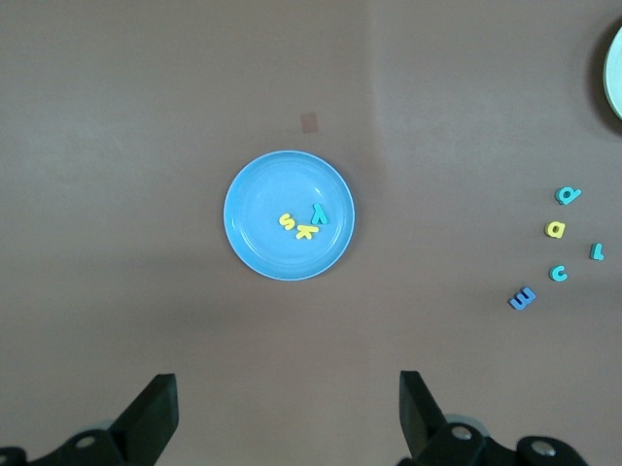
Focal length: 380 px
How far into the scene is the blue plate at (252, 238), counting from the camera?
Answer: 59.2 cm.
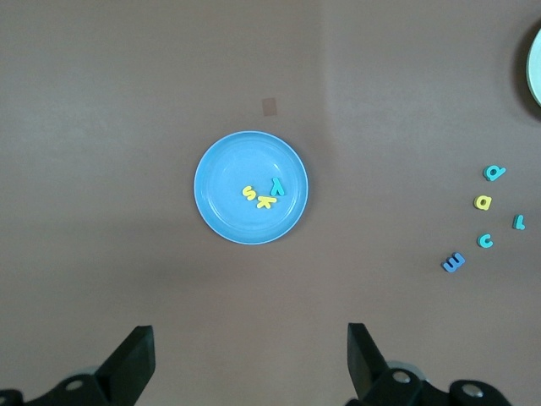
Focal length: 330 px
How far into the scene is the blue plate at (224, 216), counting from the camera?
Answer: 59.2 cm.
